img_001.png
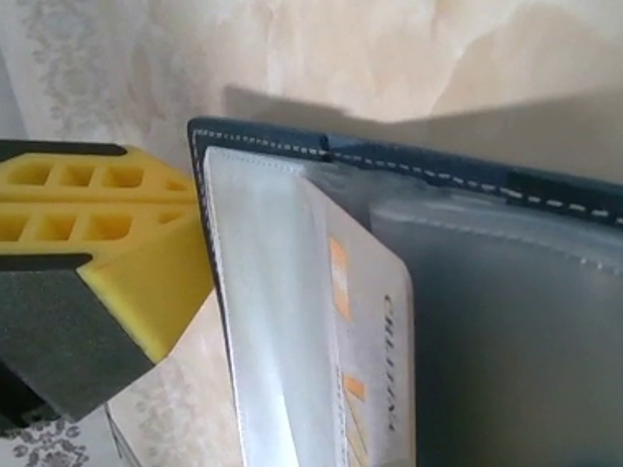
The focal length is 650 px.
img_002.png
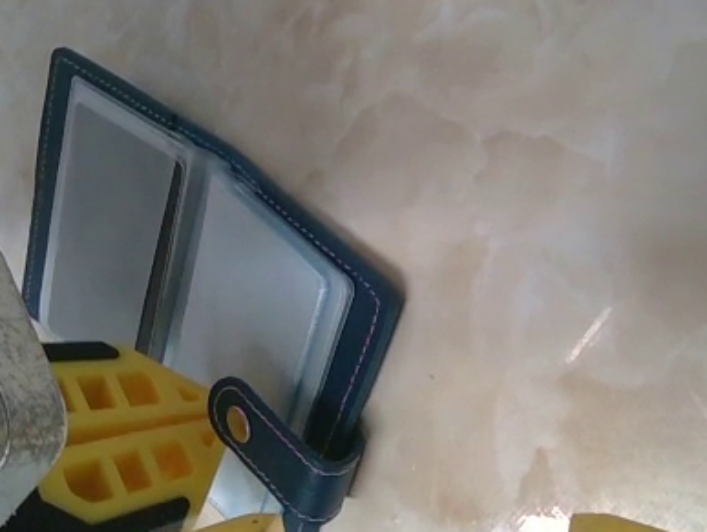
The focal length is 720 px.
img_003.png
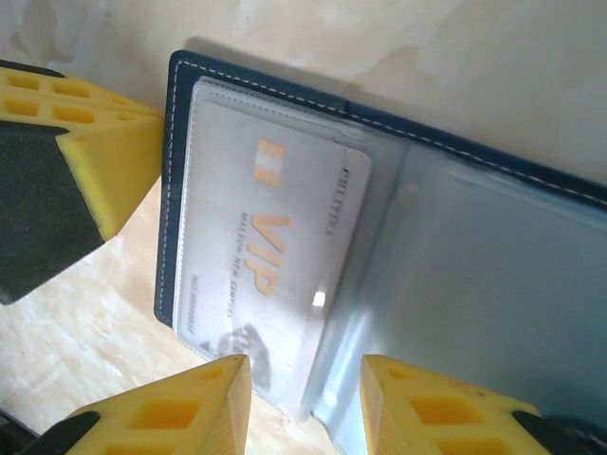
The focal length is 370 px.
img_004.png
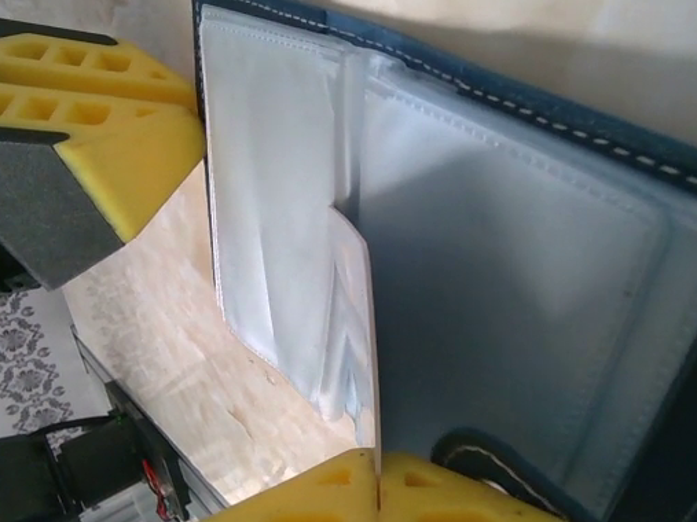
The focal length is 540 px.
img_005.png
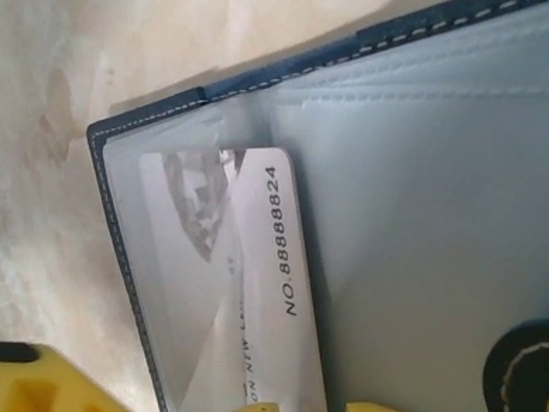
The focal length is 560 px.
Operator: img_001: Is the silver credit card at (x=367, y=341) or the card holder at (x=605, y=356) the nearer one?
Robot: The card holder.
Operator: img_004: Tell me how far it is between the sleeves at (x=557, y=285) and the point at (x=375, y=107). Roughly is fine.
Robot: Around 5 cm, point to point.
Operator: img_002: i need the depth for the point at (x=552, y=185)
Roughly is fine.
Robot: Maybe 13 cm.
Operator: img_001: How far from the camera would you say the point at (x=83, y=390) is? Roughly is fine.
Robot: Somewhere near 17 cm.
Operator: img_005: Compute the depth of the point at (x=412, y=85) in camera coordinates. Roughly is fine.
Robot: I'd estimate 7 cm.
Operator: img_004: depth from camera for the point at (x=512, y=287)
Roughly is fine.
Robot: About 8 cm.
